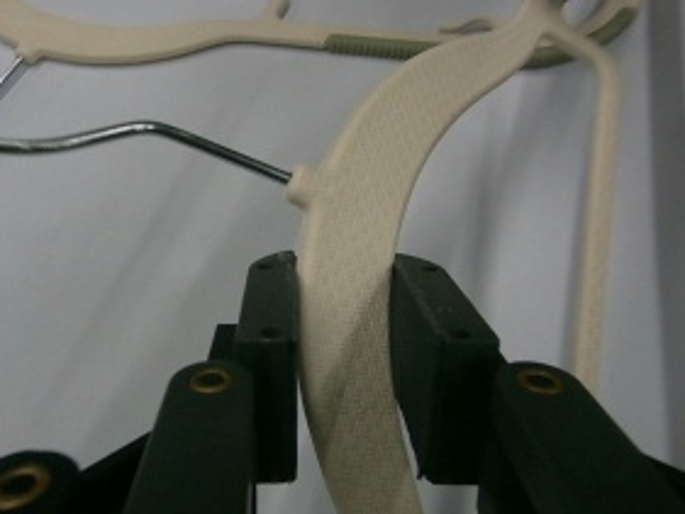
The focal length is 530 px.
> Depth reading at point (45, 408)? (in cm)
13.2
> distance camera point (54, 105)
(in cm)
18.0
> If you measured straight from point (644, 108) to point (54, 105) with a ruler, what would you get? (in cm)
21.4
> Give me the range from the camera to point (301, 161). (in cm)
17.7
